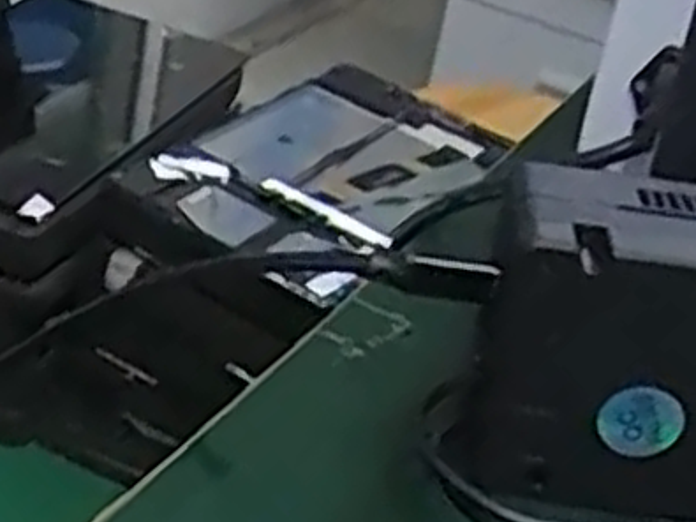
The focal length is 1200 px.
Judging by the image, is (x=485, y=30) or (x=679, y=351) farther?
(x=485, y=30)

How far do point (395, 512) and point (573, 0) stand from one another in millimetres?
1214

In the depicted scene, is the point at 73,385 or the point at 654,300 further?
the point at 73,385

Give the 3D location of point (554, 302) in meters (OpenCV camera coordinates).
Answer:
(0.048, 0.010, 0.287)

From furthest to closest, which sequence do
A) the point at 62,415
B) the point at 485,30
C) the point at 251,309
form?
1. the point at 485,30
2. the point at 62,415
3. the point at 251,309

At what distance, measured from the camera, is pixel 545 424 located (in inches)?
11.88

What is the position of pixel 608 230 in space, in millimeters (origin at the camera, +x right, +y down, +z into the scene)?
(60, -7, 283)

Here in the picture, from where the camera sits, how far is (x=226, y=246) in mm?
558

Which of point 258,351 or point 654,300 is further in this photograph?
point 258,351

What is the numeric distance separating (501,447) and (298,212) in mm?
299

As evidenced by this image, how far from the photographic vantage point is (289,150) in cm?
64.8

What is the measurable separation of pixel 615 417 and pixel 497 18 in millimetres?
1339

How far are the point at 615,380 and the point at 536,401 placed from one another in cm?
2.0

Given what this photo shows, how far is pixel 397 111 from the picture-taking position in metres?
0.717

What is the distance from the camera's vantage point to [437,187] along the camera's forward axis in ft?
2.185

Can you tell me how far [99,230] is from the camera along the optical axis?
599 mm

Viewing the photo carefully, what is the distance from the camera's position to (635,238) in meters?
0.284

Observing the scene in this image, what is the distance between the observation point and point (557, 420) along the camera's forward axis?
30.1 cm

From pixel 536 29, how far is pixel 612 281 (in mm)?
1281

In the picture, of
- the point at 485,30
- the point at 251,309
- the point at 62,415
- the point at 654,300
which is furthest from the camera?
the point at 485,30

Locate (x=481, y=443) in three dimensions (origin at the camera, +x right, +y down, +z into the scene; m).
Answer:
(0.033, 0.046, 0.306)

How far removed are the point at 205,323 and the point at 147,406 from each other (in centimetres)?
5.8

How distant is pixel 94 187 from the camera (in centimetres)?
58.3
